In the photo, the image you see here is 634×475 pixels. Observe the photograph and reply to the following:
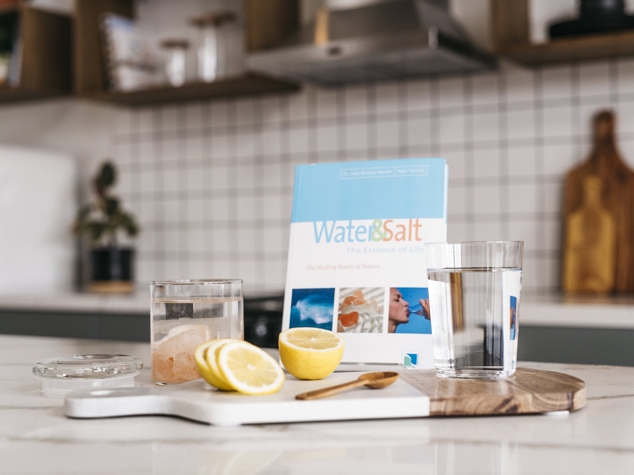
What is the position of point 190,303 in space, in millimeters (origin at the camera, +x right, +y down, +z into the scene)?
(-139, 72, 802)

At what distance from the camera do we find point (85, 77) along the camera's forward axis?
287cm

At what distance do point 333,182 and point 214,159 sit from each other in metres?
2.01

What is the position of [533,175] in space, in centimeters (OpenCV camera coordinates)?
(71, -20, 242)

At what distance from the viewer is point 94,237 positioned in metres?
2.88

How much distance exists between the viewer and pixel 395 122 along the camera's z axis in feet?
8.63

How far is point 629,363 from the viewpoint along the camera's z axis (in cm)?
175

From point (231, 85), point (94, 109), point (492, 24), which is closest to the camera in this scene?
point (492, 24)

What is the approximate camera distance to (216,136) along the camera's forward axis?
2952mm

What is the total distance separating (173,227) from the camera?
304cm

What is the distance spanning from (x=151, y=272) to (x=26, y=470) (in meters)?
2.58

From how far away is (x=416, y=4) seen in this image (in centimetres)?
215

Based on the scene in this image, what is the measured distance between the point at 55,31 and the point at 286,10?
106 centimetres

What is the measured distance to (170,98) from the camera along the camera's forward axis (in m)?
2.87

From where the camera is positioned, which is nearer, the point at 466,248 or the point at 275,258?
the point at 466,248

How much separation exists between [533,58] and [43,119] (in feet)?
7.27

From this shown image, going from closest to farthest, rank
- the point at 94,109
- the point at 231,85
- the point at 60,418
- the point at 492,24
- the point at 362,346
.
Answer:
the point at 60,418 < the point at 362,346 < the point at 492,24 < the point at 231,85 < the point at 94,109

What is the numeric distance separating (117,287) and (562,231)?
65.6 inches

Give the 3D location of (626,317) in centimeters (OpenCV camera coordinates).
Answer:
(74, 19, 176)

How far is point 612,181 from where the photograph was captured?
7.45ft

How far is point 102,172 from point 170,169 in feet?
0.92

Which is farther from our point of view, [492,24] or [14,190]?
[14,190]

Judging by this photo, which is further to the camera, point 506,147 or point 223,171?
point 223,171
